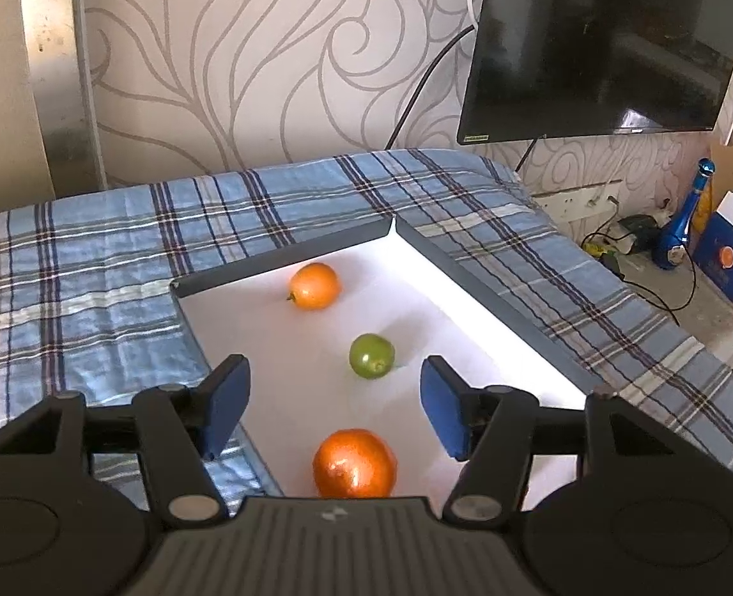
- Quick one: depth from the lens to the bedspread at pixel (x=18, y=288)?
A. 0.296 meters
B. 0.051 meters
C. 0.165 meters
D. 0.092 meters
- A
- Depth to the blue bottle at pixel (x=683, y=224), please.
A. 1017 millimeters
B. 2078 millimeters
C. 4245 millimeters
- A
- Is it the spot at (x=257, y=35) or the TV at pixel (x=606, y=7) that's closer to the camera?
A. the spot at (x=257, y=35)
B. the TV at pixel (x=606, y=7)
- A
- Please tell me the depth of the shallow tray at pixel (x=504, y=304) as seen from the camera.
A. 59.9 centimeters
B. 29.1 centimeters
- B
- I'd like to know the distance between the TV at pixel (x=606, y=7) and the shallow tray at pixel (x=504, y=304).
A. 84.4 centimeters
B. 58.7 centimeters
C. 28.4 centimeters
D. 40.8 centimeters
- B
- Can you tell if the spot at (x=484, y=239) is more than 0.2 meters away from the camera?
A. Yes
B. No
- A
